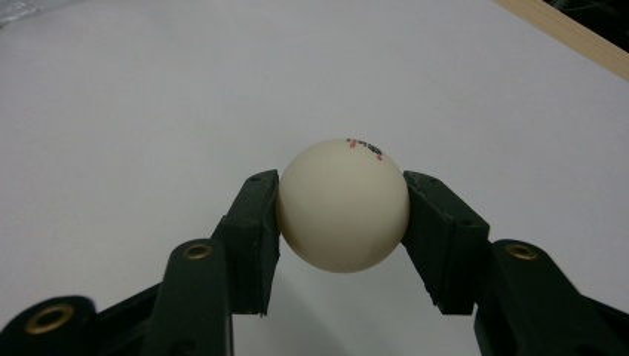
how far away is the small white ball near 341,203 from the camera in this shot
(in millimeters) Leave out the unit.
76
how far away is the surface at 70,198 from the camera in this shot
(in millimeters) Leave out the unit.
171
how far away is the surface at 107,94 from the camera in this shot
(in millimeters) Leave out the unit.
206
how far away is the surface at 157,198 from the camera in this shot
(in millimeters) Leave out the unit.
177
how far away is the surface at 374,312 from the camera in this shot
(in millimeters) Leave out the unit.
162
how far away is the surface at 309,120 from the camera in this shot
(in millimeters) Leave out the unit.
214
